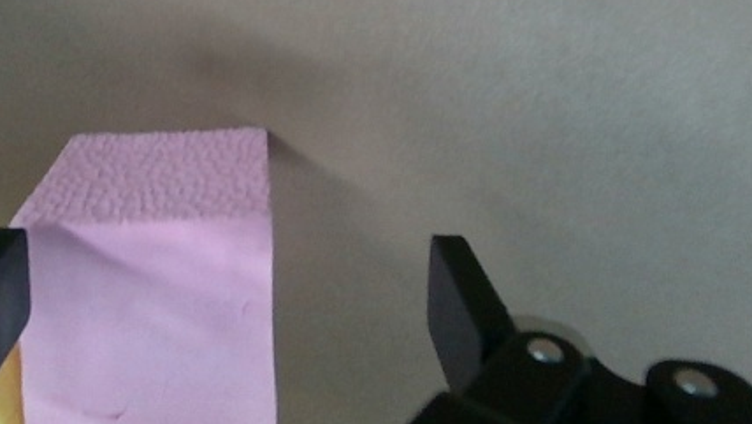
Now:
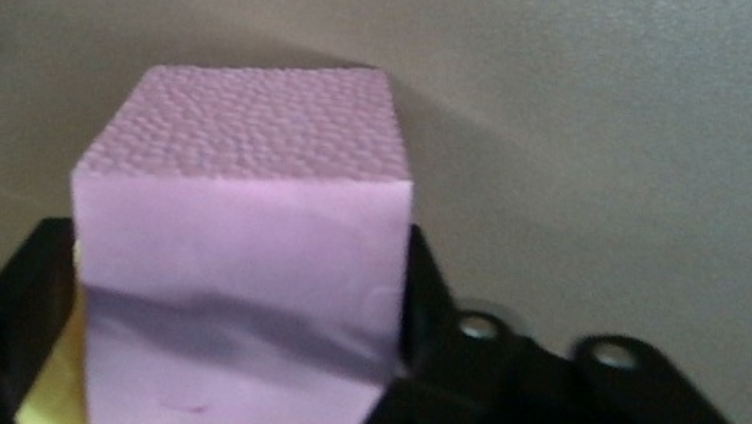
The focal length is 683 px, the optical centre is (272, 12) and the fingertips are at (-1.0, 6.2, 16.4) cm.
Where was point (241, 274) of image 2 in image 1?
[141, 296]
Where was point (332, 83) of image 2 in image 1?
[222, 142]
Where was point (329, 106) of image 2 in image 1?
[217, 161]
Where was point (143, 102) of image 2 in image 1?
[65, 167]
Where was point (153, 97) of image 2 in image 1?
[74, 162]
